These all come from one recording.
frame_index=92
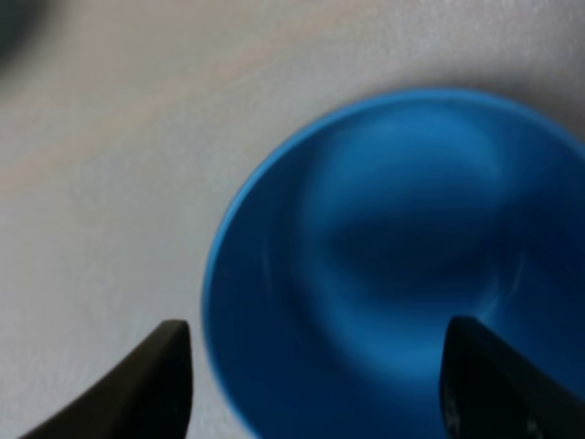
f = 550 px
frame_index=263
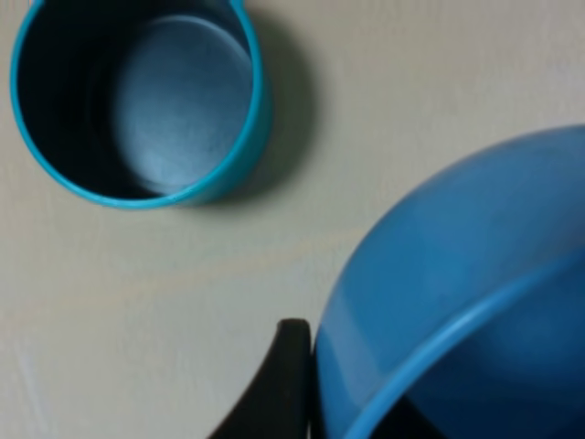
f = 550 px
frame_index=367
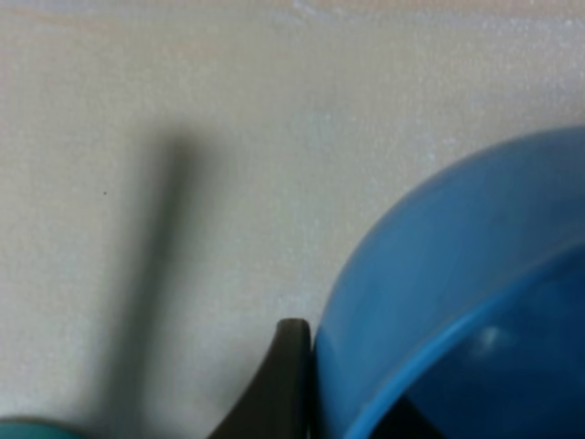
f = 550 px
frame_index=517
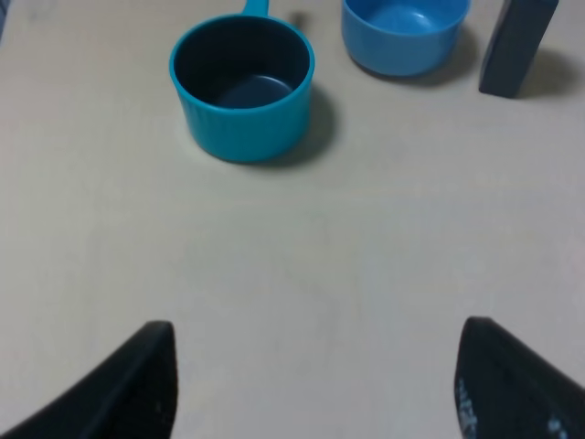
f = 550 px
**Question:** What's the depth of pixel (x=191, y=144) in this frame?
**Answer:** 18.1 in

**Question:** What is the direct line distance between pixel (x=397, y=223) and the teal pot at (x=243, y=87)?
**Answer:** 7.4 in

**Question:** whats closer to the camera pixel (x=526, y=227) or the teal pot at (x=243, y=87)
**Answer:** Pixel (x=526, y=227)

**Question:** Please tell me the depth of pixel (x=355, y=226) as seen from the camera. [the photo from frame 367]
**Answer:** 6.7 in

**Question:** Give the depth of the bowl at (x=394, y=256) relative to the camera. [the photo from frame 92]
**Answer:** 7.7 in

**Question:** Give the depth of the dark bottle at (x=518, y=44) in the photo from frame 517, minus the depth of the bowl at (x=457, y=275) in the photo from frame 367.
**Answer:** 14.4 in

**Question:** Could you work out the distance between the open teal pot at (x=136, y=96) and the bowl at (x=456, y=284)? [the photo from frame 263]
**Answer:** 10.7 in

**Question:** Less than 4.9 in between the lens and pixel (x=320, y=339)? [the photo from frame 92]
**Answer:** No

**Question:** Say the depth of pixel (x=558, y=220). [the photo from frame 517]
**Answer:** 16.5 in

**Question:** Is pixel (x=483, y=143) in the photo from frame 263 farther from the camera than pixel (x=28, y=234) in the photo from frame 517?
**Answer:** No

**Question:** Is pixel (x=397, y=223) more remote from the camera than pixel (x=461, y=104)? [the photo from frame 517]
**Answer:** No

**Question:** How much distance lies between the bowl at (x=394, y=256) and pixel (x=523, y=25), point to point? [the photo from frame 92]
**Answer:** 3.3 in

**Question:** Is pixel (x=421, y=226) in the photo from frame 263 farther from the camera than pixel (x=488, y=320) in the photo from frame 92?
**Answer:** No

